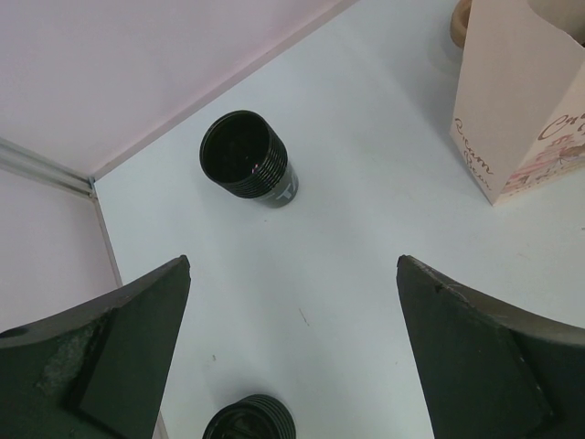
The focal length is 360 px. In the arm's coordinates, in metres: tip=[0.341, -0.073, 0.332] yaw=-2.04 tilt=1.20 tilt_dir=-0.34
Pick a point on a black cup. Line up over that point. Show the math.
Black cup: pixel (242, 153)
Spot straight below the gripper: (376, 309)
Gap right in the picture ~ -0.142 m
Gap up in the picture ~ 0.190 m
Picture right, in the arm's axes = (cos(yaw), sin(yaw)) = (cos(-2.04), sin(-2.04)) = (-0.452, -0.892)
Picture up, in the arm's axes = (-sin(yaw), cos(yaw)) = (0.892, -0.452)
Move = gap right * picture right + gap up * picture up = -0.142 * (-0.452, -0.892) + 0.190 * (0.892, -0.452) = (0.234, 0.041) m
New position = tip + move = (0.341, -0.073) + (0.234, 0.041) = (0.575, -0.032) m
Distance to move = sqrt(0.234**2 + 0.041**2) = 0.238 m
Lined up already (within 0.02 m)? 0.238 >= 0.02, so no
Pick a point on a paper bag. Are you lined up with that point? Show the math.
Paper bag: pixel (518, 118)
Spot straight below the gripper: (376, 309)
Gap right in the picture ~ 0.139 m
Gap up in the picture ~ 0.131 m
Picture right, in the arm's axes = (cos(yaw), sin(yaw)) = (cos(-2.04), sin(-2.04)) = (-0.452, -0.892)
Picture up, in the arm's axes = (-sin(yaw), cos(yaw)) = (0.892, -0.452)
Move = gap right * picture right + gap up * picture up = 0.139 * (-0.452, -0.892) + 0.131 * (0.892, -0.452) = (0.054, -0.183) m
New position = tip + move = (0.341, -0.073) + (0.054, -0.183) = (0.395, -0.256) m
Distance to move = sqrt(0.054**2 + (-0.183)**2) = 0.191 m
Lined up (within 0.02 m)? 0.191 >= 0.02, so no
